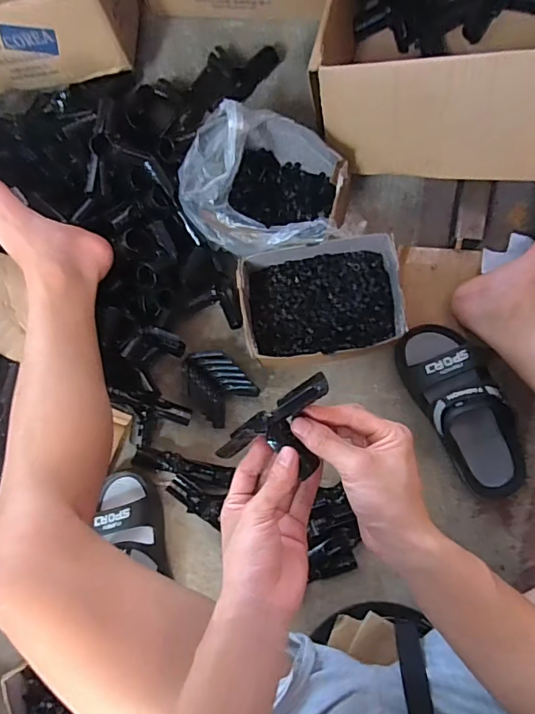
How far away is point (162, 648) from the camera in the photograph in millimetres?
442

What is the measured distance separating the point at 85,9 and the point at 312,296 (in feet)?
1.653

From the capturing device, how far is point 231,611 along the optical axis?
0.341 m

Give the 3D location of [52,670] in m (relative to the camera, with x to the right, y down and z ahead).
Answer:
(-0.204, 0.297, 0.428)

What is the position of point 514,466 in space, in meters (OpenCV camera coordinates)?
(0.336, 0.151, 0.651)

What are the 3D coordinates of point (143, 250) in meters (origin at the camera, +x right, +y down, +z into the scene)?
(-0.179, -0.150, 0.692)

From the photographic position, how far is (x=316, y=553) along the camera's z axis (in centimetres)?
66.2

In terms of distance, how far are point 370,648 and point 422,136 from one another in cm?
64.8

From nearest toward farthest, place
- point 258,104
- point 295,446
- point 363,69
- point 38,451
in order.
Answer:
point 295,446, point 38,451, point 363,69, point 258,104

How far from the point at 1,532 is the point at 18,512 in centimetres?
2.3

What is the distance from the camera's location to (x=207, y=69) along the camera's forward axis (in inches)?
32.04

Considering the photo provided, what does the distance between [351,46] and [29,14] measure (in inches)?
18.61

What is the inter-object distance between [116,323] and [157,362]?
10.4cm

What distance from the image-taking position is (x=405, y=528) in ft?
1.120

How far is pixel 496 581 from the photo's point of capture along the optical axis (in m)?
0.338

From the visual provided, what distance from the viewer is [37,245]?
0.608 meters

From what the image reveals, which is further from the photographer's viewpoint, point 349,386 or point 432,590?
point 349,386

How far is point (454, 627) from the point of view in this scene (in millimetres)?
343

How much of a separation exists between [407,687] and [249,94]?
83.8cm

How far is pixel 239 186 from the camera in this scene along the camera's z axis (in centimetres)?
74.2

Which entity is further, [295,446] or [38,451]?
[38,451]

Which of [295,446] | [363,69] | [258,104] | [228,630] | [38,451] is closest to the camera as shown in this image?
[228,630]

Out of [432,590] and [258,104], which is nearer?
[432,590]
